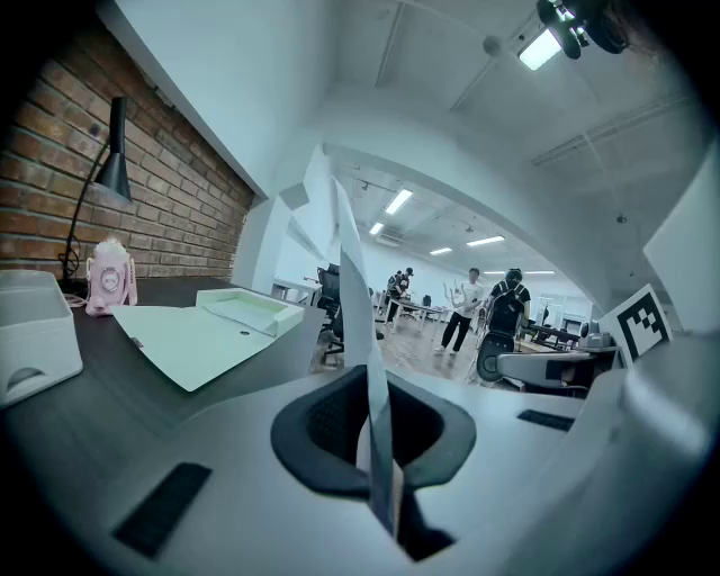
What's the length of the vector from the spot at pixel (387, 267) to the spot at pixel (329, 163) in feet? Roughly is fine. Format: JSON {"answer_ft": 11}
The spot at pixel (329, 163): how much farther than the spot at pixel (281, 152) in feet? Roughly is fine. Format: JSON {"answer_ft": 5}
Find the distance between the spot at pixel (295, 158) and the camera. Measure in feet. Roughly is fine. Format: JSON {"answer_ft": 4}
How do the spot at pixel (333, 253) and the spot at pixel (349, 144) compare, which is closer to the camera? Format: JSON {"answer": "spot at pixel (349, 144)"}
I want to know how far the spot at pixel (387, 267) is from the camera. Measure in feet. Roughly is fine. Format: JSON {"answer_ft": 17}
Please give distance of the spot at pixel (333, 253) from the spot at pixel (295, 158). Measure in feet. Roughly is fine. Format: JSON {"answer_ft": 16}
